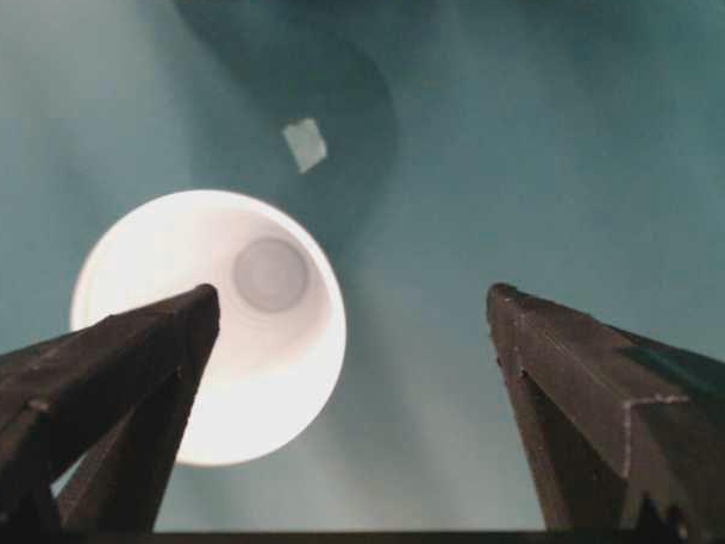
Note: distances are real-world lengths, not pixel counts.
The distance separating the spot at (686, 151) and the spot at (695, 433) is roughly 0.22 m.
The image puts the spot at (686, 151) at a depth of 0.26 m.
Comparing how far the spot at (145, 424) and the spot at (187, 485) are from the camera, the nearer is the spot at (145, 424).
